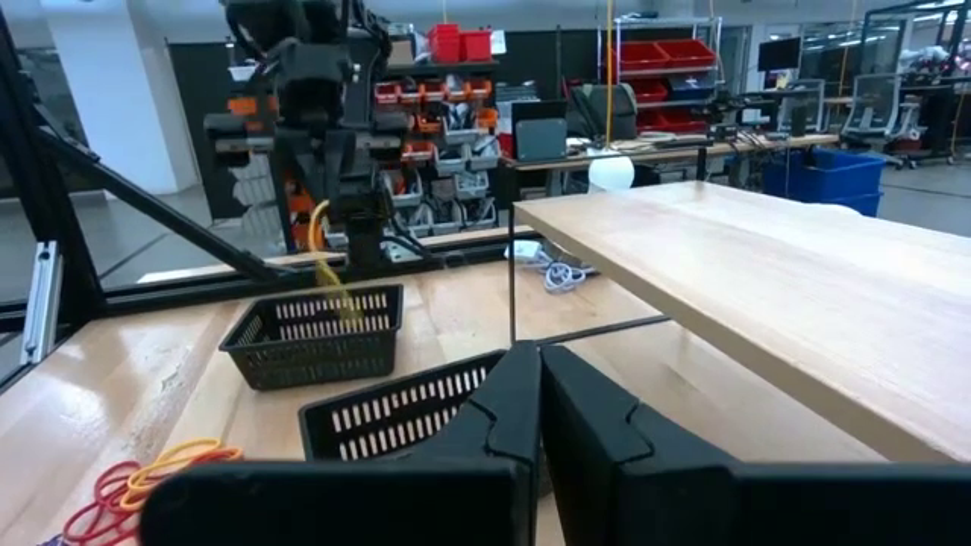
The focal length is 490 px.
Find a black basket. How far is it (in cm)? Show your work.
Location: (295, 346)
Edge pixels: (220, 350), (398, 328)
Apparent span = sqrt((398 - 220)^2 + (350 - 328)^2) = 179 px
Real span ≈ 15.0 cm
Distance from the camera = focal length * real span / apparent span = 490 * 15.0 / 179 = 41.1 cm
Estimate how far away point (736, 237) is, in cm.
30.2
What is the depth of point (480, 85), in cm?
221.8
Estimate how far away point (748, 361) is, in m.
0.184
